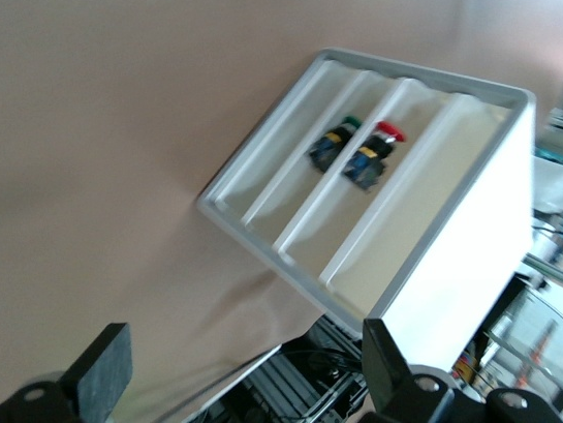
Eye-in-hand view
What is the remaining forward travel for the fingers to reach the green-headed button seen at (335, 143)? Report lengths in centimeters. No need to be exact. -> 34 cm
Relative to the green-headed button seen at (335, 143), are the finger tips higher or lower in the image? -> lower
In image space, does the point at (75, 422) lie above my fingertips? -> no
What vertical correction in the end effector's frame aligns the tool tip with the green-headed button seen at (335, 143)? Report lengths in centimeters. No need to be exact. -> 8 cm up
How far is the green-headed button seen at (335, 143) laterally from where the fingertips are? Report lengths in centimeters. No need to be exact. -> 9 cm to the right
